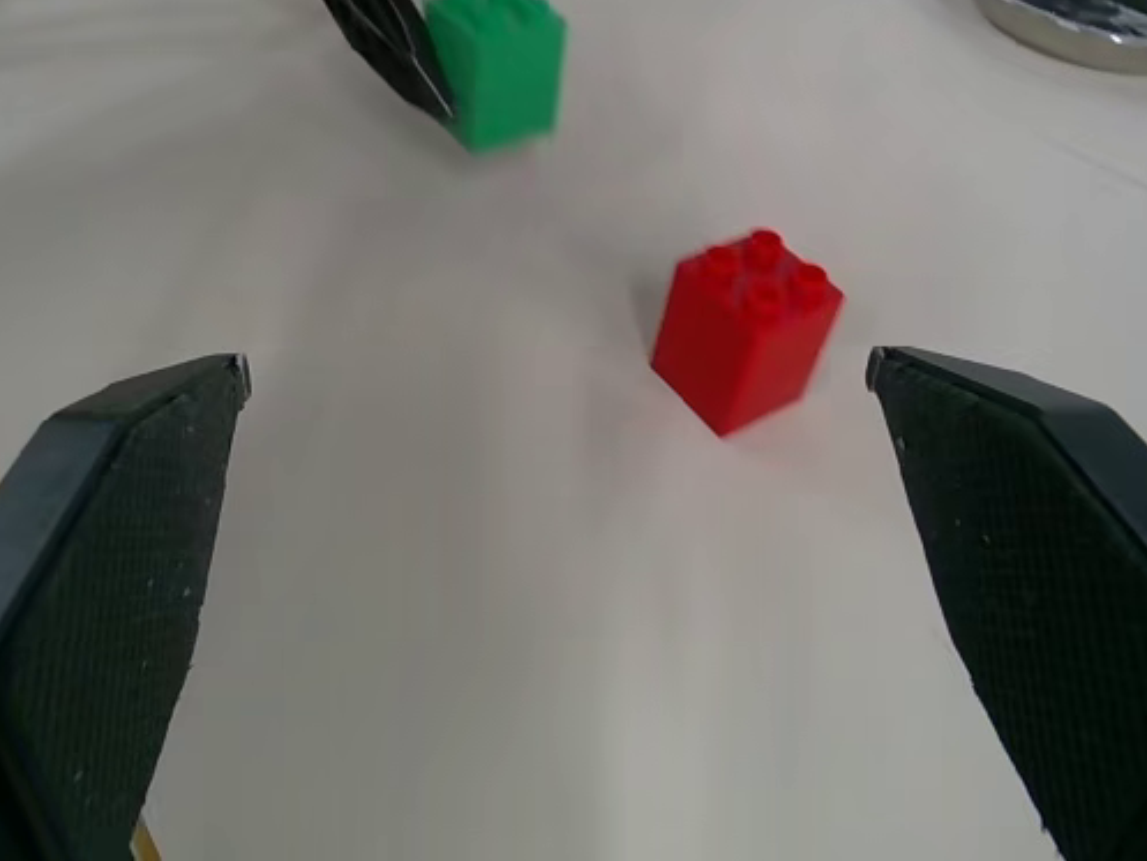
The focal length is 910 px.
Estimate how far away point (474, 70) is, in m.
0.279
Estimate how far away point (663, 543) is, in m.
0.207
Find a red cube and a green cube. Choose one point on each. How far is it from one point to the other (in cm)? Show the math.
Red cube: pixel (753, 310), depth ≈ 21.8 cm
Green cube: pixel (497, 33), depth ≈ 27.4 cm
Difference in the image plane ≈ 10.4 cm
Depth difference = 27.4 - 21.8 = 5.6 cm
Straight-line distance = √(difference in the image plane² + depth difference²) = √(10.4² + 5.6²) = 11.8 cm
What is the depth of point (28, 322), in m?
0.243
